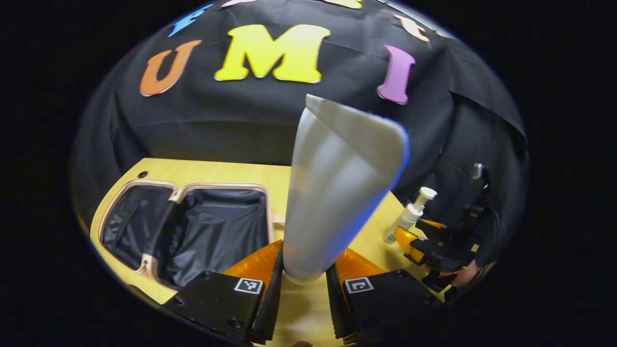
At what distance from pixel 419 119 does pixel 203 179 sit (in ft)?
2.82

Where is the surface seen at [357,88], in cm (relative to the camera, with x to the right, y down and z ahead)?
(16.1, -31.8, 39.9)

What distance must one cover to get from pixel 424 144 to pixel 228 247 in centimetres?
79.9

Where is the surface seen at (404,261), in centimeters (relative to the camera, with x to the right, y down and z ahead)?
(24.3, 24.8, 26.8)

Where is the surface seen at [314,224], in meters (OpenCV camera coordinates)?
(0.003, 0.027, 0.071)

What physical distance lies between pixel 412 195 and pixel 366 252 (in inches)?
21.78

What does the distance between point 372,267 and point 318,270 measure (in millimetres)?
39

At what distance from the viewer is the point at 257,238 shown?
10.85 inches

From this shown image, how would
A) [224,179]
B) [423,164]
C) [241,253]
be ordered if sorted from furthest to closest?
[423,164] → [224,179] → [241,253]

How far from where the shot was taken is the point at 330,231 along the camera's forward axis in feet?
0.21

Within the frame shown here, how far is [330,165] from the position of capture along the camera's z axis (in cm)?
6.1

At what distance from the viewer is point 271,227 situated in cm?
25.2

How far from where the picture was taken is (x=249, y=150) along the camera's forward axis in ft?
1.60

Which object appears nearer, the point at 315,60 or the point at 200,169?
the point at 315,60

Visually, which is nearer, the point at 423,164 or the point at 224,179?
the point at 224,179

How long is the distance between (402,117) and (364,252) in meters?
0.54

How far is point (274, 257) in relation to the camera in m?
0.10

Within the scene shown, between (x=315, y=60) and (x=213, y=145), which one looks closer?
(x=315, y=60)

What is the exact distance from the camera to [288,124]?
443mm

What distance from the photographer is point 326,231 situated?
0.219 feet

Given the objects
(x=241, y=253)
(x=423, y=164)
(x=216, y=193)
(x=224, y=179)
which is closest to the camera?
(x=241, y=253)

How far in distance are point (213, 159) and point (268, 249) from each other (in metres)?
0.51

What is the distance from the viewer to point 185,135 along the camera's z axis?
1.324 feet
